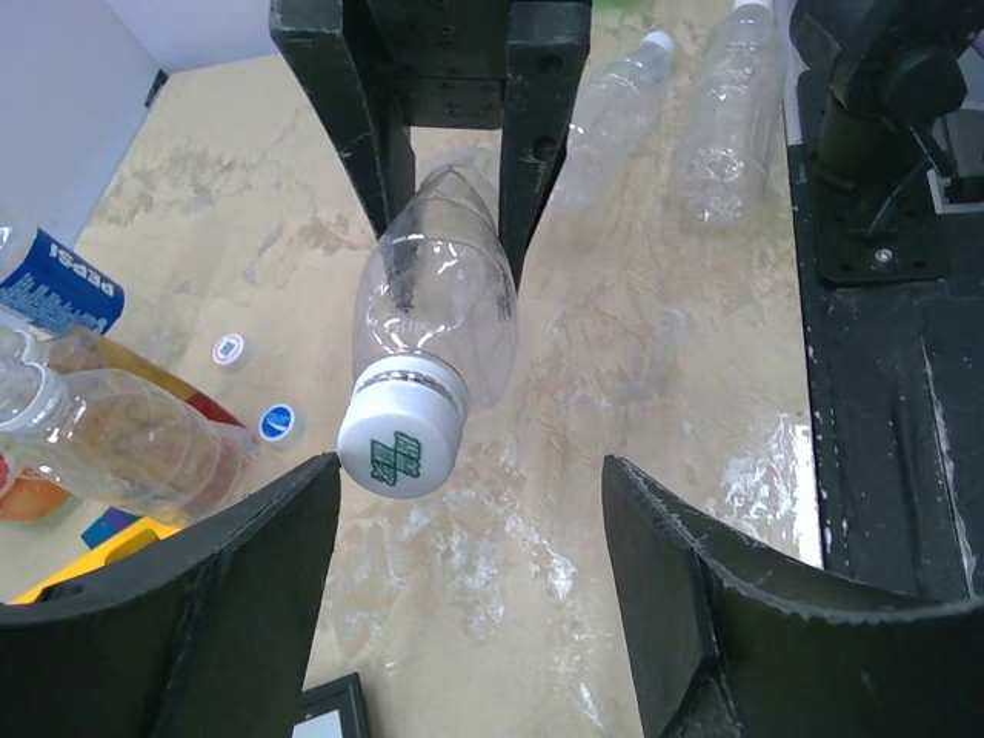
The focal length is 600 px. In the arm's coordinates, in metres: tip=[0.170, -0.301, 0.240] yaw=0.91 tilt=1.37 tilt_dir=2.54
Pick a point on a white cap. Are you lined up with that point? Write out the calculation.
White cap: pixel (402, 431)
Going straight down, the gripper lands at: (468, 472)
Offset right in the image ~ -0.011 m
Offset up in the image ~ 0.006 m
Image right, in the arm's axes = (cos(yaw), sin(yaw)) = (cos(0.91), sin(0.91)) = (0.614, 0.790)
Image up, in the arm's axes = (-sin(yaw), cos(yaw)) = (-0.790, 0.614)
Move = offset right * image right + offset up * image up = -0.011 * (0.614, 0.790) + 0.006 * (-0.790, 0.614) = (-0.011, -0.005) m
Goal = tip + move = (0.170, -0.301) + (-0.011, -0.005) = (0.159, -0.306) m
Distance to move = sqrt((-0.011)**2 + (-0.005)**2) = 0.012 m
Lined up (within 0.02 m)? 0.012 < 0.02, so yes
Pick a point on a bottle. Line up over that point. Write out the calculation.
Bottle: pixel (435, 303)
Going straight down, the gripper lands at: (468, 472)
Offset right in the image ~ -0.011 m
Offset up in the image ~ 0.053 m
Image right, in the arm's axes = (cos(yaw), sin(yaw)) = (cos(0.91), sin(0.91)) = (0.614, 0.790)
Image up, in the arm's axes = (-sin(yaw), cos(yaw)) = (-0.790, 0.614)
Move = offset right * image right + offset up * image up = -0.011 * (0.614, 0.790) + 0.053 * (-0.790, 0.614) = (-0.049, 0.024) m
Goal = tip + move = (0.170, -0.301) + (-0.049, 0.024) = (0.121, -0.277) m
Distance to move = sqrt((-0.049)**2 + 0.024**2) = 0.055 m
Already lined up (within 0.02 m)? 0.055 >= 0.02, so no
